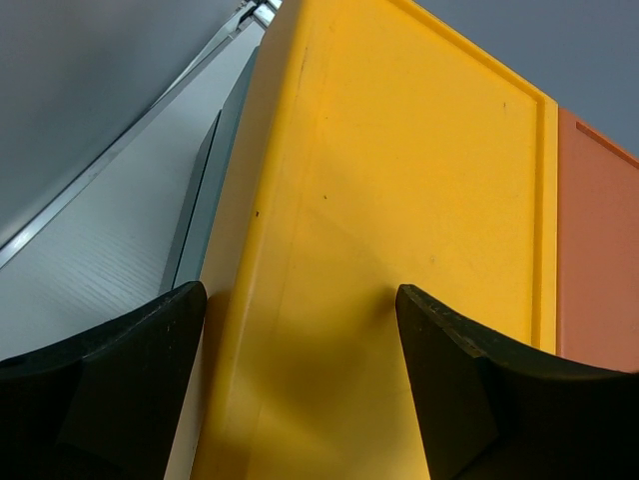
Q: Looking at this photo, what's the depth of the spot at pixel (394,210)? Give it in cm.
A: 15.7
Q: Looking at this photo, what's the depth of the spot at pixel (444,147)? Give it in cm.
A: 17.8
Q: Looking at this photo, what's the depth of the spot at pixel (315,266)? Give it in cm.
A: 13.5
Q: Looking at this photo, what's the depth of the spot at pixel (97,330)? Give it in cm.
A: 9.6
